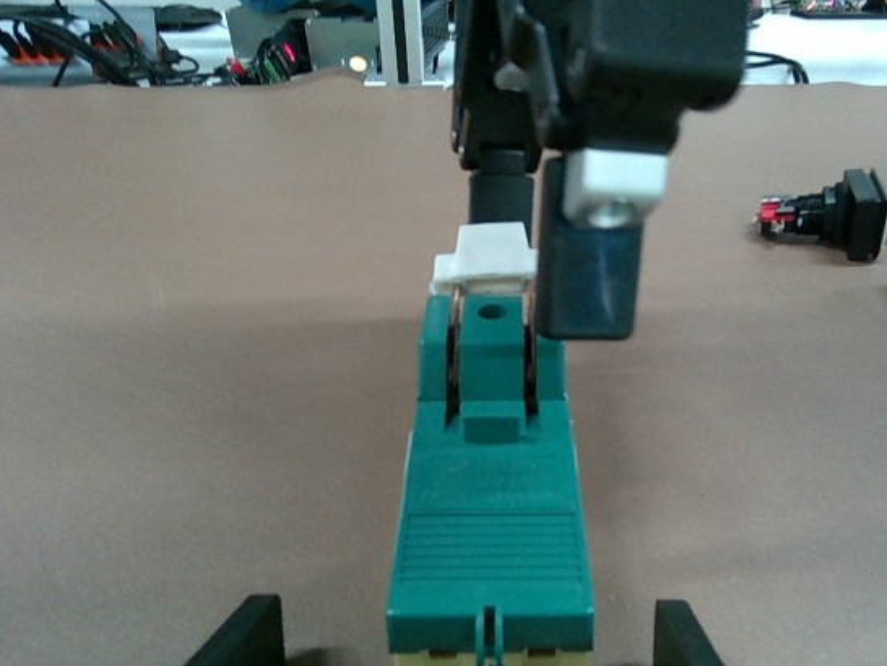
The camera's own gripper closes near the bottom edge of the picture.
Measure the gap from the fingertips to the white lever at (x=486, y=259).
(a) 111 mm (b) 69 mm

(a)

